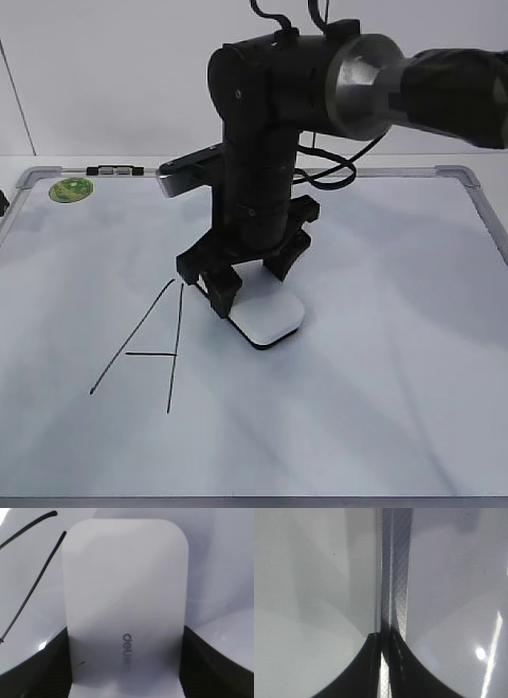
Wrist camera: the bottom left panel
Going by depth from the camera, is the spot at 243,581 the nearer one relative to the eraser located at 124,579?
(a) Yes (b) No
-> b
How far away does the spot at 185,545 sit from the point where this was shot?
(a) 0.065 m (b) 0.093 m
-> b
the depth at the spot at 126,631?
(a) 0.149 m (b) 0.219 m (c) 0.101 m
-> c
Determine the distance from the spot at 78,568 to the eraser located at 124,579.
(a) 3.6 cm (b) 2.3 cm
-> b
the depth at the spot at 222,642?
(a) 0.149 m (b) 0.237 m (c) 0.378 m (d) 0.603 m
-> a
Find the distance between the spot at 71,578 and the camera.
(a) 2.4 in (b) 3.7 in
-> b
